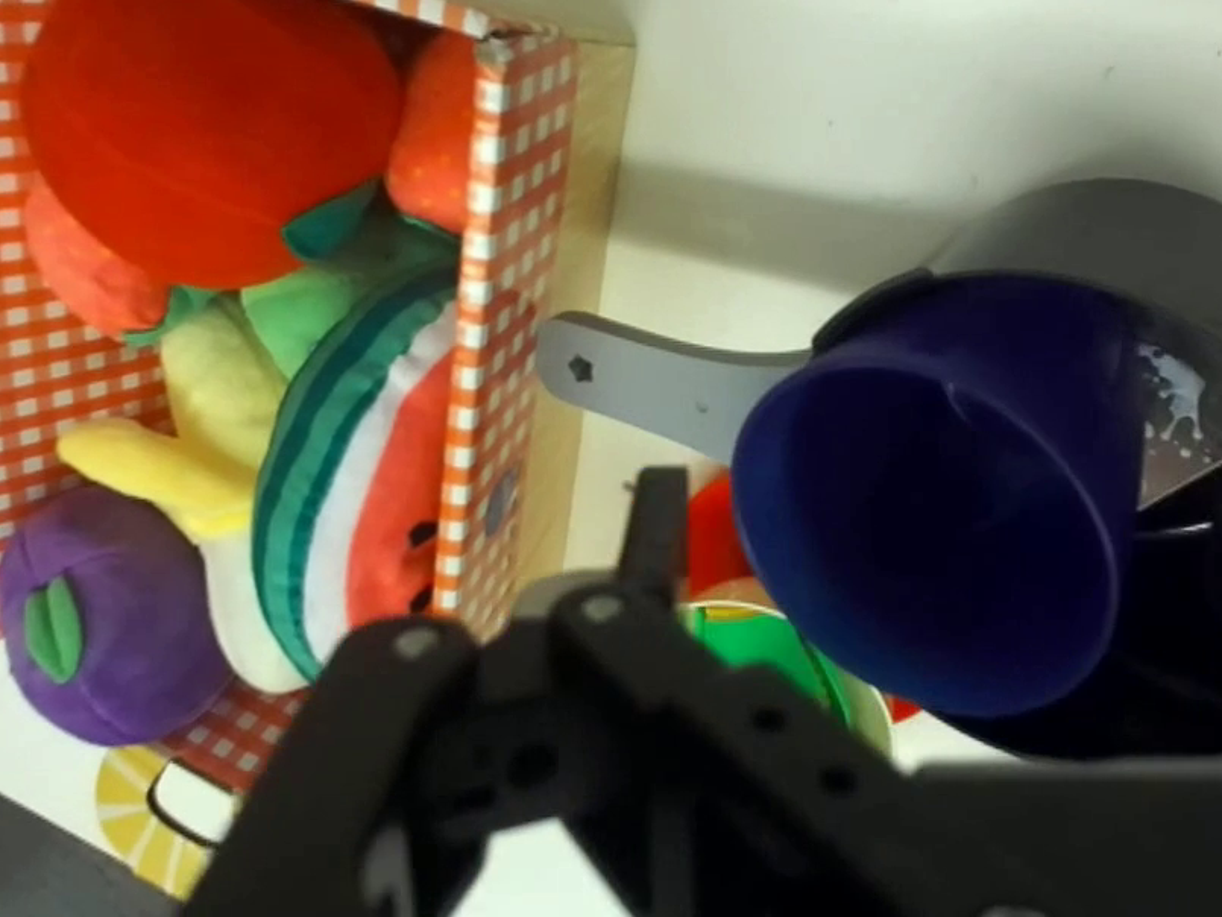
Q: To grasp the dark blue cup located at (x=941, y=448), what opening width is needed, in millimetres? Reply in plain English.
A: Width-wise, the dark blue cup located at (x=941, y=448) comes in at 78 mm.
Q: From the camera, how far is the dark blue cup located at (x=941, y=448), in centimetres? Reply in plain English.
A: The dark blue cup located at (x=941, y=448) sits 27.4 cm from the camera.
